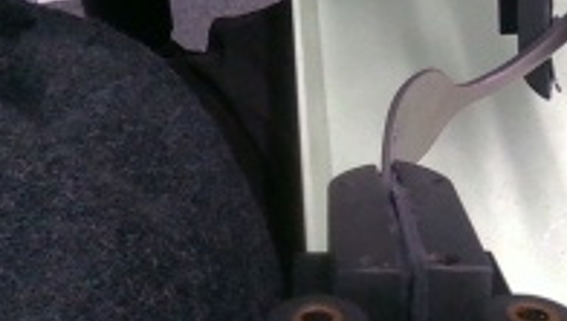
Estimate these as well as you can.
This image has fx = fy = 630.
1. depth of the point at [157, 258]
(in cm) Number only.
21.0
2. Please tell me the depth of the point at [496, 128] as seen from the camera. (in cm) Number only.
22.8
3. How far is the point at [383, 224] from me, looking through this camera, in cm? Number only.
9.4
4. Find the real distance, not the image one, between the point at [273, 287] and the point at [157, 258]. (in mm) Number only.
54
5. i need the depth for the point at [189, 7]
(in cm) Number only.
131.0
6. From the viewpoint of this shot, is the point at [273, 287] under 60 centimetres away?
yes
